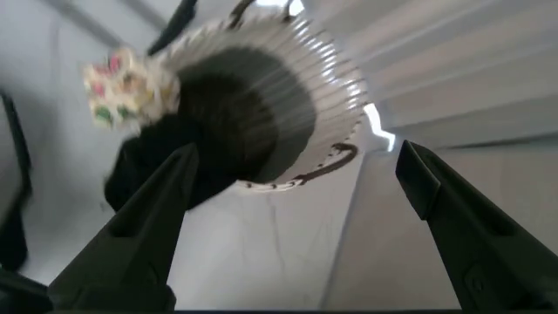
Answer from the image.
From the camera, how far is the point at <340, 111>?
The point at <340, 111> is at a depth of 720 mm.
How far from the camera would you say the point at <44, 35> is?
The distance between the lens and the point at <44, 35> is 693 mm.
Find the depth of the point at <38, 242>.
The point at <38, 242> lies at roughly 646 mm from the camera.
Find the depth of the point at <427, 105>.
The point at <427, 105> sits 1220 mm from the camera.
